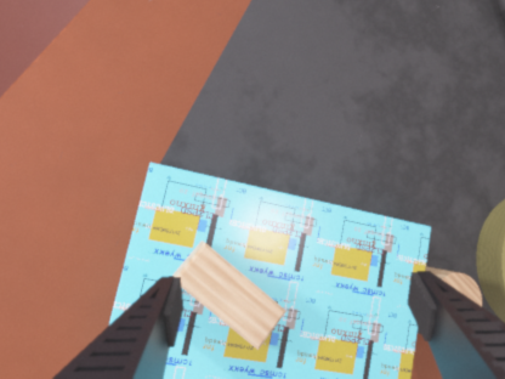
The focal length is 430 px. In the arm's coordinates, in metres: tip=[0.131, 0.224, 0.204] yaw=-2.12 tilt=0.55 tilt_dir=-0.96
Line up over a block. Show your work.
Block: pixel (230, 294)
Where the gripper would land: (236, 257)
Offset right in the picture ≈ -0.007 m
Offset up in the picture ≈ -0.016 m
Picture right, in the arm's axes = (cos(yaw), sin(yaw)) = (cos(-2.12), sin(-2.12)) = (-0.522, -0.853)
Picture up, in the arm's axes = (-sin(yaw), cos(yaw)) = (0.853, -0.522)
Move = offset right × picture right + offset up × picture up = -0.007 × (-0.522, -0.853) + (-0.016) × (0.853, -0.522) = (-0.010, 0.014) m
Goal = tip + move = (0.131, 0.224) + (-0.010, 0.014) = (0.121, 0.238) m
Distance to move = √((-0.010)² + 0.014²) = 0.017 m
Lined up before the move (within 0.02 m)? 0.017 < 0.02, so yes
